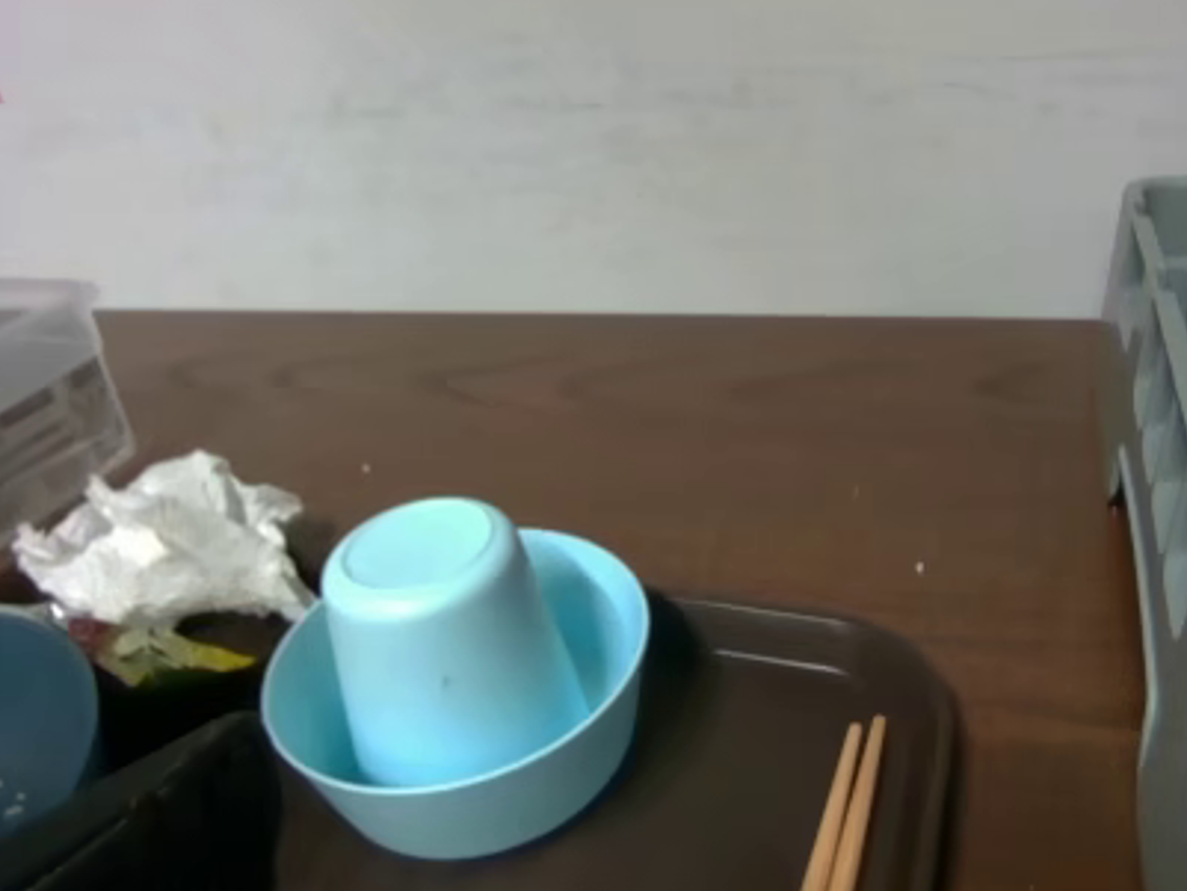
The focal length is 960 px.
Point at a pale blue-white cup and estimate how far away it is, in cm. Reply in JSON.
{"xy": [457, 682], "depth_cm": 26.6}
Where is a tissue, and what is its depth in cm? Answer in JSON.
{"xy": [161, 552], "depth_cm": 38.9}
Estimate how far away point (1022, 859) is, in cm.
27.5
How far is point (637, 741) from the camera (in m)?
0.323
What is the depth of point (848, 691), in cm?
33.4
